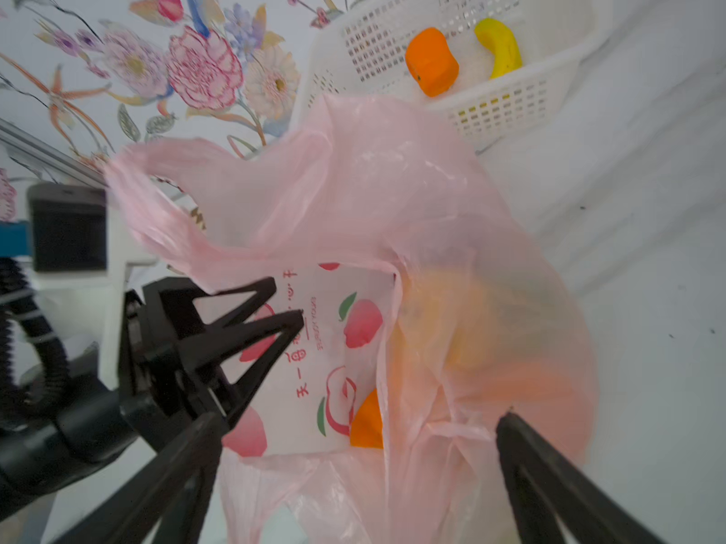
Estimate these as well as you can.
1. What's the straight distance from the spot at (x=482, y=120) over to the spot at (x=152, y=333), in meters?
~0.347 meters.
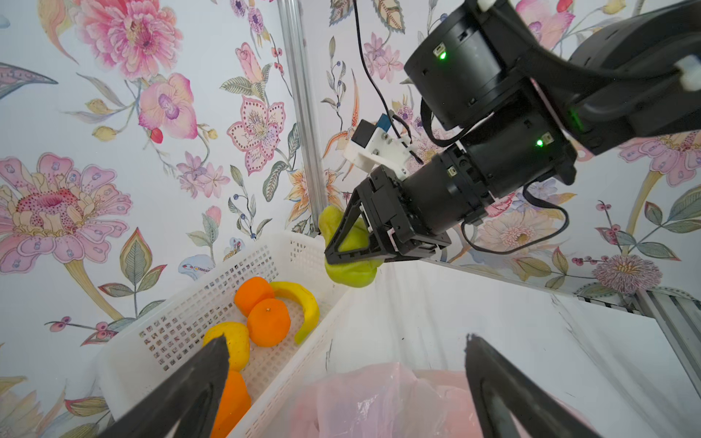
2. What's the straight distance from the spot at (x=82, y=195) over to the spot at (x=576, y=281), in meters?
~0.880 meters.
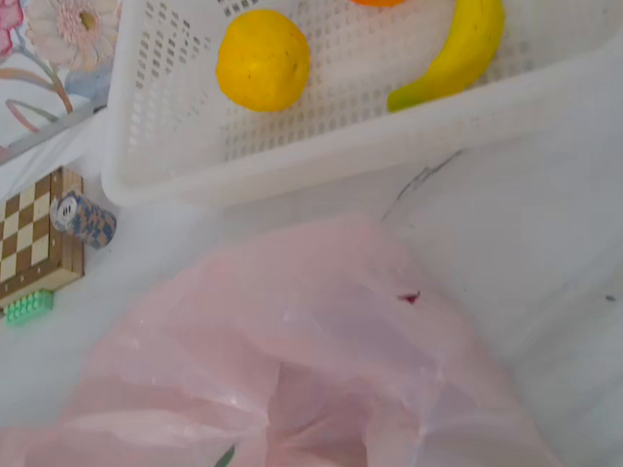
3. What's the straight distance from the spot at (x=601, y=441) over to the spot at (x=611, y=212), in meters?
~0.123 meters.
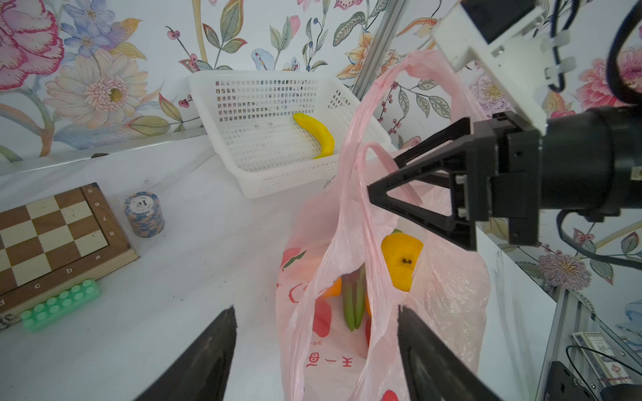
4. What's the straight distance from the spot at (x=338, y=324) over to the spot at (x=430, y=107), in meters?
~0.589 meters.
